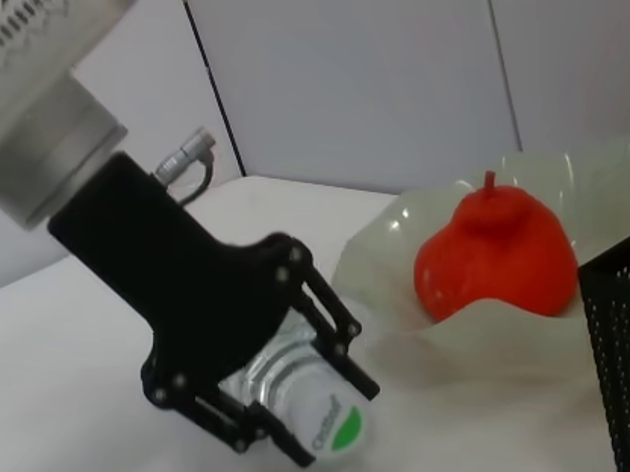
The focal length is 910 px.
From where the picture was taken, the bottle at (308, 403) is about 0.386 m away.
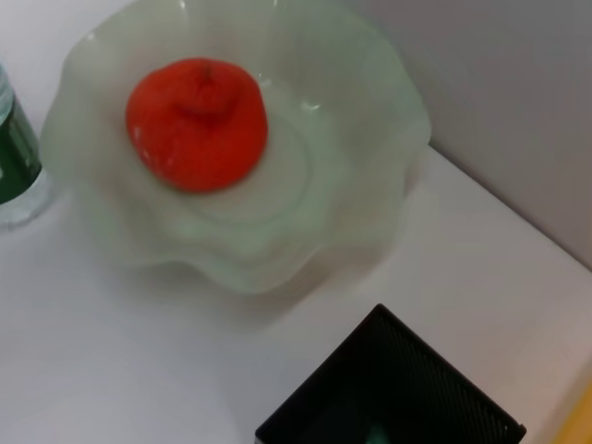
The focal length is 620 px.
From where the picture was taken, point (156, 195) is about 0.391 m away.
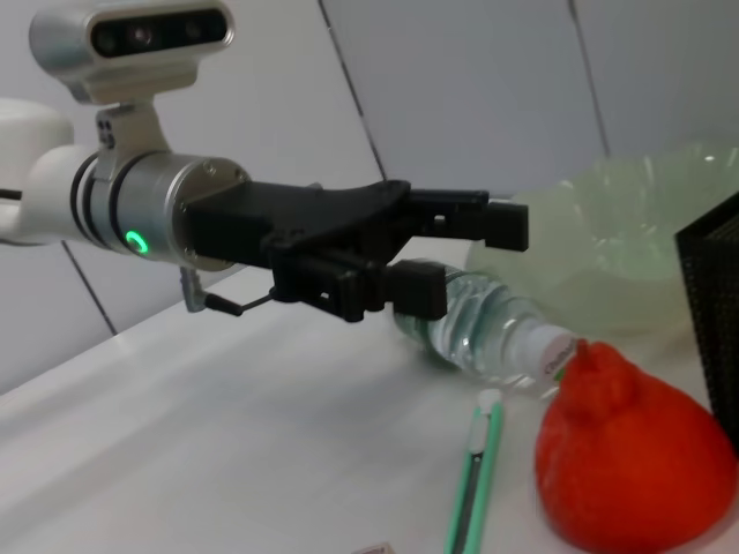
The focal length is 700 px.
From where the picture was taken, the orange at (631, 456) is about 0.270 m away.
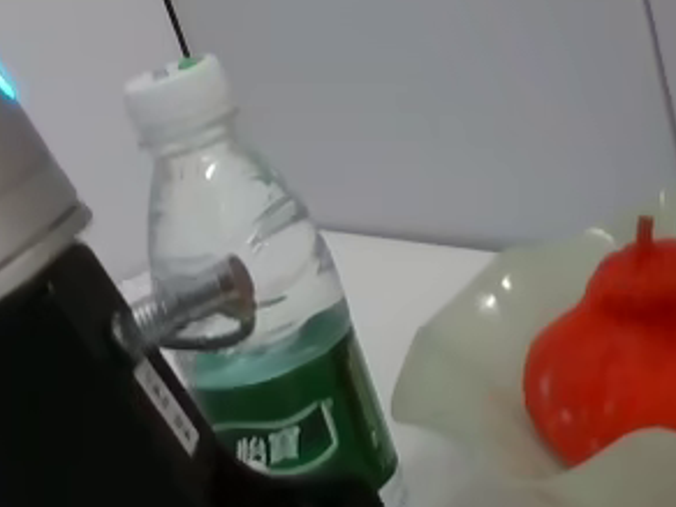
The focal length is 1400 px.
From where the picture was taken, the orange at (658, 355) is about 0.453 m away.
